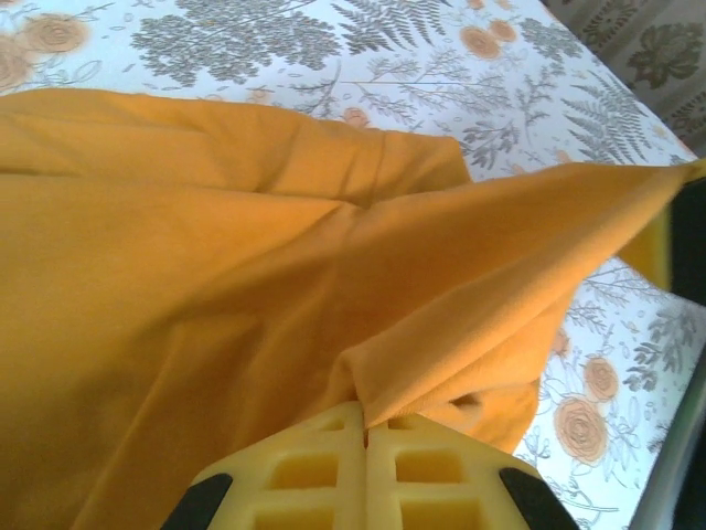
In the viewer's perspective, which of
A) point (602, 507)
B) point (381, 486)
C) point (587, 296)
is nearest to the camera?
point (381, 486)

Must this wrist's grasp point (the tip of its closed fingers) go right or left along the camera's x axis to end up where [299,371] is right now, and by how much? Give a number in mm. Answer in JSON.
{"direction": "left", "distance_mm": 25}

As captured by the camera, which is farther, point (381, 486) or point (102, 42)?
point (102, 42)

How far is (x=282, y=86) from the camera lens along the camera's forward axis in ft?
0.955

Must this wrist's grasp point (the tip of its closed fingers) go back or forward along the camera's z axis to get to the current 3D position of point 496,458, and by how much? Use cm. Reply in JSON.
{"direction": "back", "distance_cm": 2.7}

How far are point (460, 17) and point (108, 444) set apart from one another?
1.391ft

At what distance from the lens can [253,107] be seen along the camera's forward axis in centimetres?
24.4

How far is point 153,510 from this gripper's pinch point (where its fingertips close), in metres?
0.108

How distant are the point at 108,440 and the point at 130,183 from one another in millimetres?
103

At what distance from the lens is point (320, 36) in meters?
0.322

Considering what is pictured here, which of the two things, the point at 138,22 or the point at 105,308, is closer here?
the point at 105,308

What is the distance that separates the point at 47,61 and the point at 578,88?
0.431 meters

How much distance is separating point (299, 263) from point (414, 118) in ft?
0.596

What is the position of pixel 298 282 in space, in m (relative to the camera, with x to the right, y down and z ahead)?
(-0.026, 0.007, 0.190)

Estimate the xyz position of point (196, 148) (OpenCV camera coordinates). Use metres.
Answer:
(-0.079, -0.058, 0.212)

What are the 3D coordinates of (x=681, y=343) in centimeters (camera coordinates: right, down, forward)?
(24.5, 5.9, 32.0)

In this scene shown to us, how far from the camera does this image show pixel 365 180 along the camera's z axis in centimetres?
22.3

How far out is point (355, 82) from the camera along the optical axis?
12.44 inches

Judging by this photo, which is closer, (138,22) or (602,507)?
(602,507)

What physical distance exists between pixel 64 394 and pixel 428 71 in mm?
327

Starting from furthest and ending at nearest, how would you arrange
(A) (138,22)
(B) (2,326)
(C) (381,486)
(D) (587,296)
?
(D) (587,296)
(A) (138,22)
(B) (2,326)
(C) (381,486)

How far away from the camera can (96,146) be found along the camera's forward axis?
0.191 meters

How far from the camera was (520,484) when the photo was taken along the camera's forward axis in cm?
6.0

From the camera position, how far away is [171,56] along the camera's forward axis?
0.270 m

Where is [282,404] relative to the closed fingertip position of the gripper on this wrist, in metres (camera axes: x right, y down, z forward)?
(-0.030, 0.019, 0.070)

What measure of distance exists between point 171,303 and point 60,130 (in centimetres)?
9.2

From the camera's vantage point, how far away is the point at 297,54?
30.7cm
